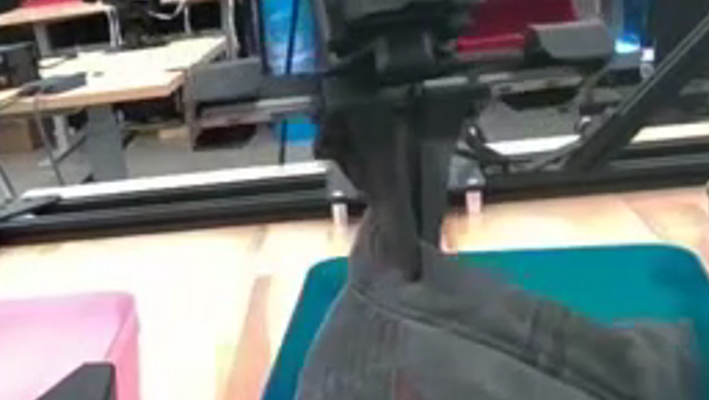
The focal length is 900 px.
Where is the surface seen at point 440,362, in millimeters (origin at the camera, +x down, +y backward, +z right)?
(65, -365, 32)

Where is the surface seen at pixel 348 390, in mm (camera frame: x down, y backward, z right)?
(77, -365, -3)

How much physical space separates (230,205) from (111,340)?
31.5cm

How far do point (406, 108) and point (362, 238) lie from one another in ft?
0.19

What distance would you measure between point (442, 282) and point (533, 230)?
339 millimetres

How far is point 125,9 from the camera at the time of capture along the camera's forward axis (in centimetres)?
337.9

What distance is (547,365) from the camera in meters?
0.38

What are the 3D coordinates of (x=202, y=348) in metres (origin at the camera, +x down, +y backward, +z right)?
(0.095, -0.560, -0.097)

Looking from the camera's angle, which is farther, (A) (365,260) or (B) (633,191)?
(B) (633,191)

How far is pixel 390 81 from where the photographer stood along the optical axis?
15.23 inches

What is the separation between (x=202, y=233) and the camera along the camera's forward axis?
75.9 cm

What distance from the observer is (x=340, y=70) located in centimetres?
38.5

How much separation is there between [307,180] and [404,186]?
0.44m

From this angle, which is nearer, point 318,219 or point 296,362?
point 296,362

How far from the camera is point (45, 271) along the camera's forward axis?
0.70 metres

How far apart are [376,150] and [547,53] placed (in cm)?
8.1

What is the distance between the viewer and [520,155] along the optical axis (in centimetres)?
81.3

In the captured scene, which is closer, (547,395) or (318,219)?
(547,395)

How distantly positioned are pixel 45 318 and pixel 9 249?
12.24 inches

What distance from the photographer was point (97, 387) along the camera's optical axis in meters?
0.09

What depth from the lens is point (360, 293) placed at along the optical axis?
381 millimetres
